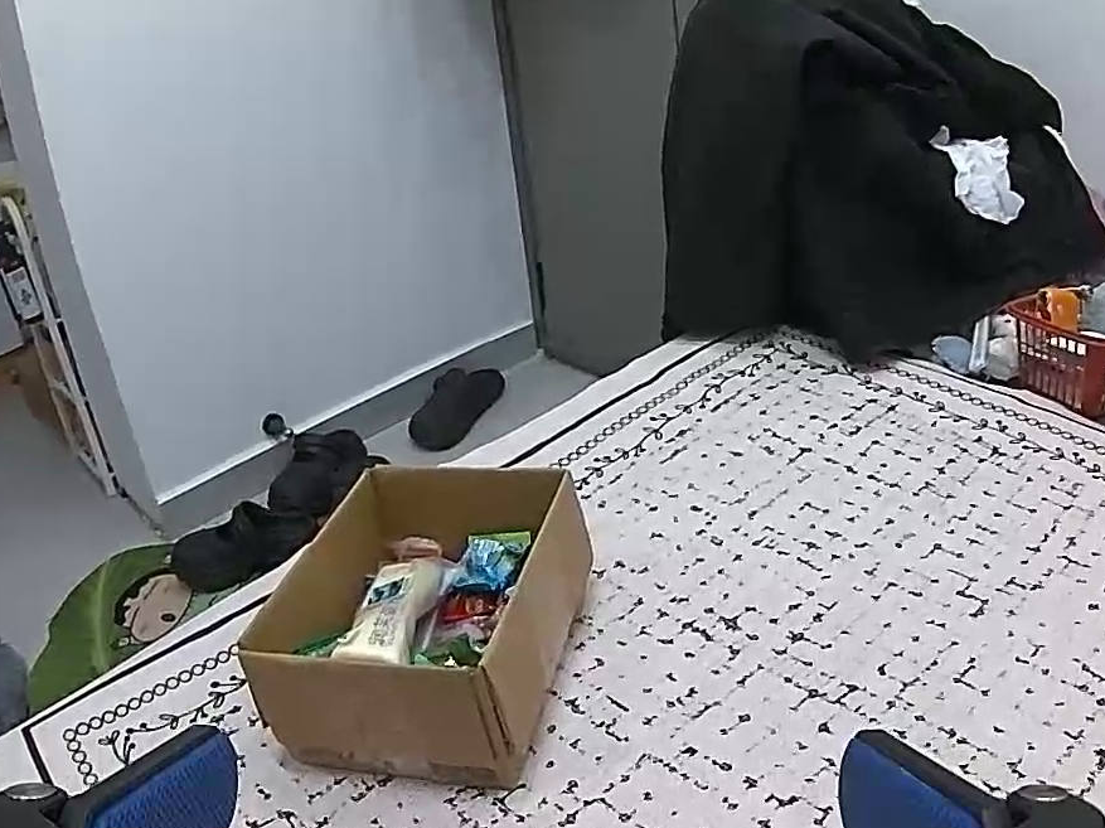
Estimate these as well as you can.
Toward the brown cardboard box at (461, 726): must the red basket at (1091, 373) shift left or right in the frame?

left

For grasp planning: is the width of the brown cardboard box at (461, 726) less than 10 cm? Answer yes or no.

no

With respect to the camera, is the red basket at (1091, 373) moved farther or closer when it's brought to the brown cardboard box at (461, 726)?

closer

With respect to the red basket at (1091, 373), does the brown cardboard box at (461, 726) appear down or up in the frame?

down

